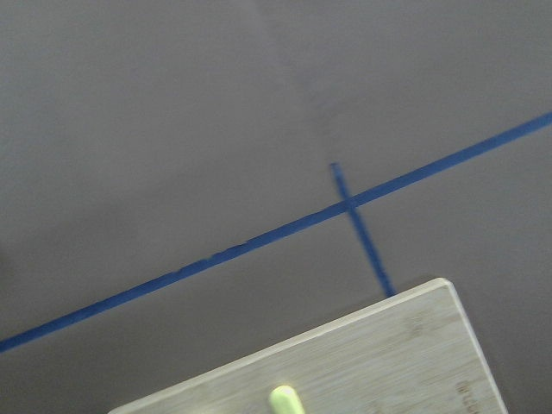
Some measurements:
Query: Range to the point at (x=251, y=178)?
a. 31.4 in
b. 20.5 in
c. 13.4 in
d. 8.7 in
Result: c. 13.4 in
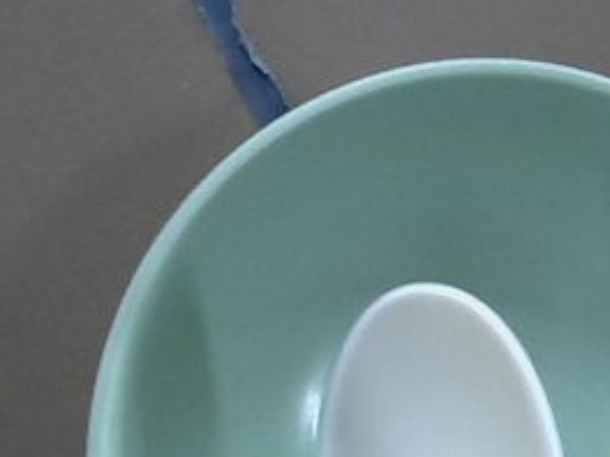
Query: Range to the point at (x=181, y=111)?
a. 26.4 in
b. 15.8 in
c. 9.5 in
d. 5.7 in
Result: c. 9.5 in
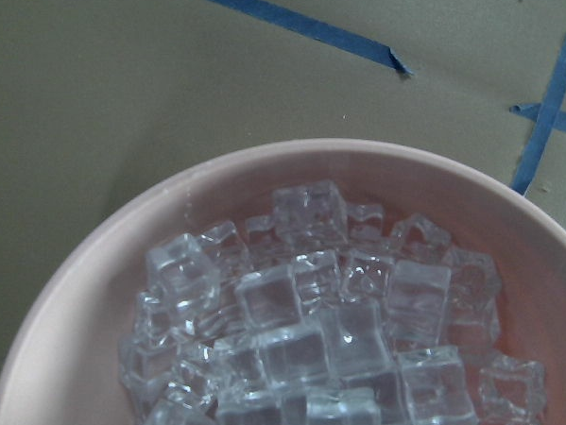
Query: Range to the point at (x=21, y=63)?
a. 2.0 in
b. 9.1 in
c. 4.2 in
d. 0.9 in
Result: b. 9.1 in
